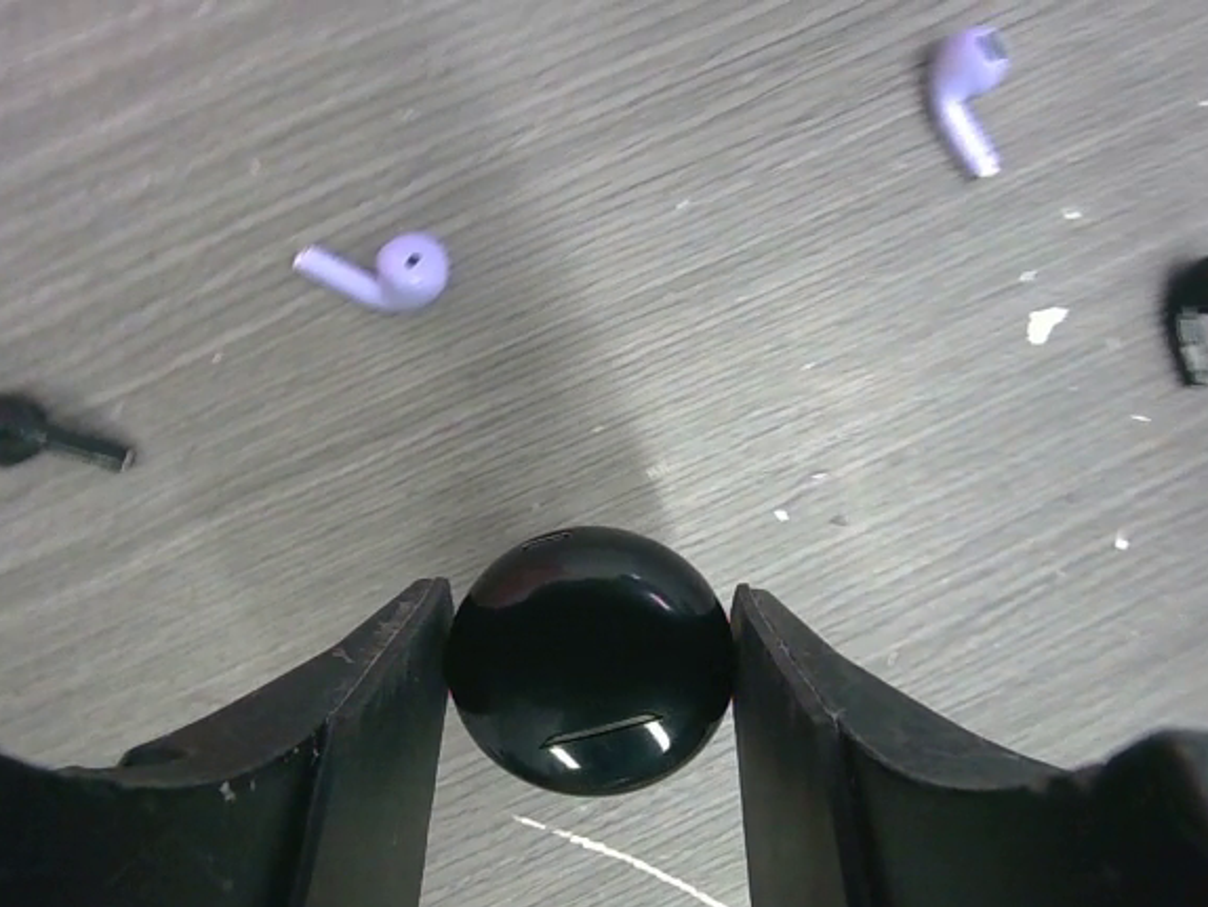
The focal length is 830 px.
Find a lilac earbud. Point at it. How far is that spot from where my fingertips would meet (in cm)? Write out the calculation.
Where the fingertips would meet: pixel (583, 602), depth ≈ 14.9 cm
Lilac earbud: pixel (411, 274), depth ≈ 17.6 cm
Ahead = object depth − fingertip depth = 17.6 − 14.9 = 2.7 cm
Right of the fingertips ≈ -3.7 cm
Down from the fingertips ≈ -6.7 cm
Straight-line distance = √(ahead² + right² + down²) = √(2.7² + (-3.7)² + (-6.7)²) = 8.1 cm
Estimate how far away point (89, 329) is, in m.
0.181
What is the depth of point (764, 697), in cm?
11.2
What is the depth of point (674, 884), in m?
0.216
